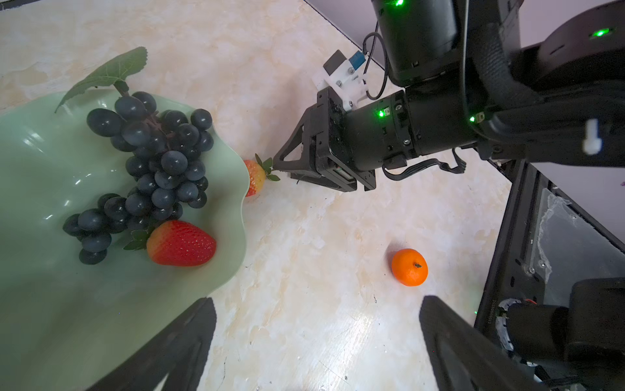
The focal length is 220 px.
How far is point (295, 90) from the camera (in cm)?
35.3
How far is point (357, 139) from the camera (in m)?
0.19
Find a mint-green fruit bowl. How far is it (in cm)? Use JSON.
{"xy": [81, 315], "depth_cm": 19.4}
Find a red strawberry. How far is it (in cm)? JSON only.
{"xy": [181, 245], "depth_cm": 20.0}
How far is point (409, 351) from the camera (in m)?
0.26
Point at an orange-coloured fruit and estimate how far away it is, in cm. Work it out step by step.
Location: (409, 266)
Endpoints: (391, 267), (427, 267)
Size in the image = 427 - 391 = 36 px
Real size ≈ 4.2 cm
Depth = focal length · real size / size in the image = 220 · 4.2 / 36 = 25.7 cm
